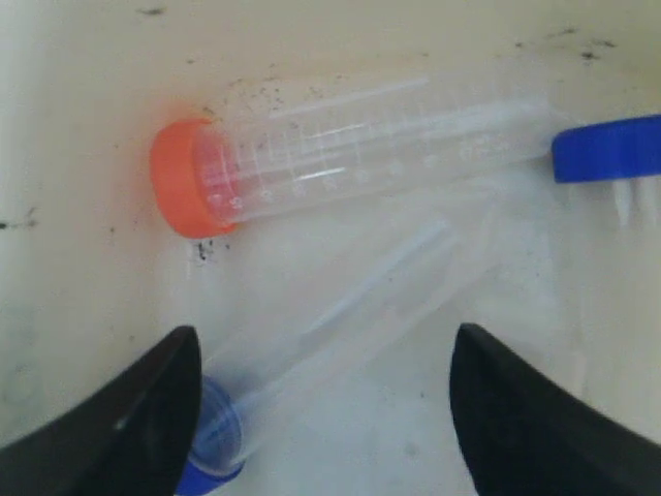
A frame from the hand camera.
**Question:** tcp to the orange-capped tube at (351, 155) along the approach axis, how far
Give it in cm. If something is missing from the image, reply 'N/A'.
**Answer:** about 4.6 cm

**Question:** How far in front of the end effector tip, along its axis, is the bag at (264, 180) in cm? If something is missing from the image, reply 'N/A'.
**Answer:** N/A

